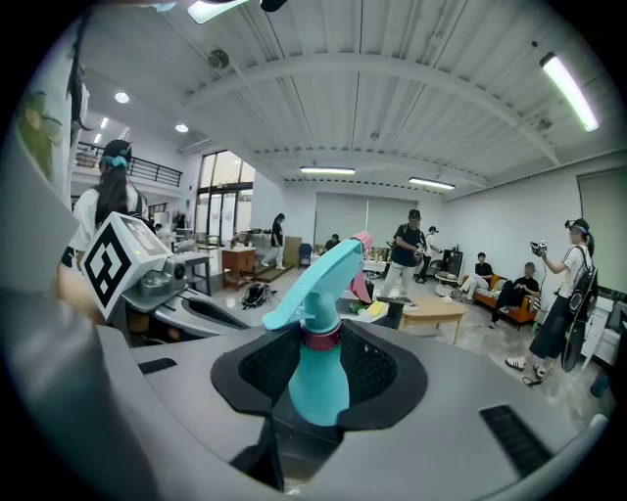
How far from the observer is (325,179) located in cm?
429.8

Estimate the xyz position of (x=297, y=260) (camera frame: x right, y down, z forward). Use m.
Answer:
(-0.700, 0.369, 4.557)

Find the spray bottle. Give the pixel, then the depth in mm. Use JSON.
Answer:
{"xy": [319, 382], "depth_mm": 100}

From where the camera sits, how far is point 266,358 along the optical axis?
70 millimetres

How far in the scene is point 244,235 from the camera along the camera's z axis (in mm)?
4217

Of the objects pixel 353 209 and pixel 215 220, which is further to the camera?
pixel 215 220

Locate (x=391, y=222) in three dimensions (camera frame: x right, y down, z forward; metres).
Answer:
(2.304, -0.851, 4.477)

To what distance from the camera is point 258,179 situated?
4.550m

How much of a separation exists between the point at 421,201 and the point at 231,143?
533.3 centimetres

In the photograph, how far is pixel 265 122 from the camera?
6.065ft

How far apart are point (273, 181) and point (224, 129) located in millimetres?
2168

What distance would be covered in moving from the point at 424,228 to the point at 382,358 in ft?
17.546

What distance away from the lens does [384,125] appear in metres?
1.741

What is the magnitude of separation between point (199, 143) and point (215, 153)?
4.091ft

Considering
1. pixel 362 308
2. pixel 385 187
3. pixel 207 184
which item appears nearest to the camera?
pixel 362 308

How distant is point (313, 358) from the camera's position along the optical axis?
98 mm

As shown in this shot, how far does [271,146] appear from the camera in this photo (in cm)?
259.5

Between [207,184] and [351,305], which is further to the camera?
[207,184]
